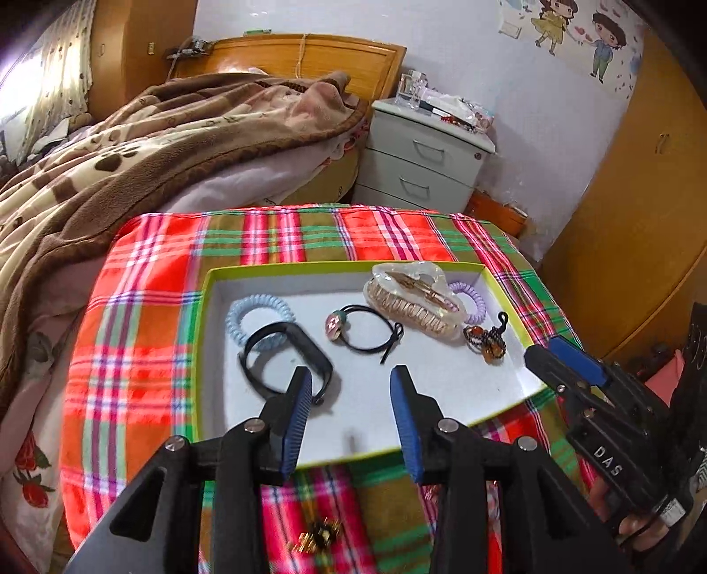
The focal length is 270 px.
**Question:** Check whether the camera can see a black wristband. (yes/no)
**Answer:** Yes.

